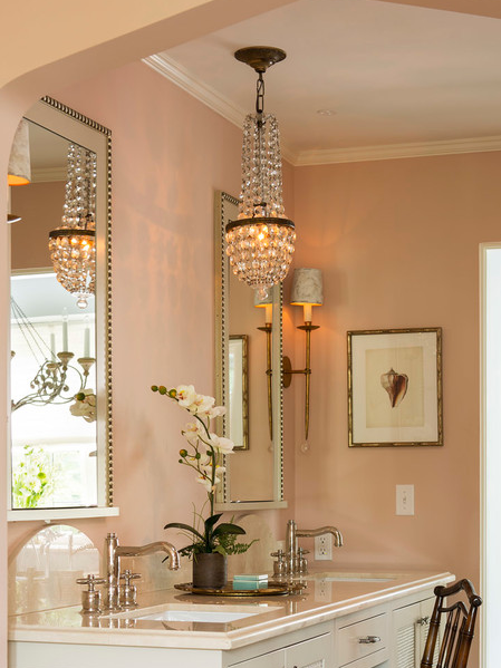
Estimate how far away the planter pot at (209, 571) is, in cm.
351.4
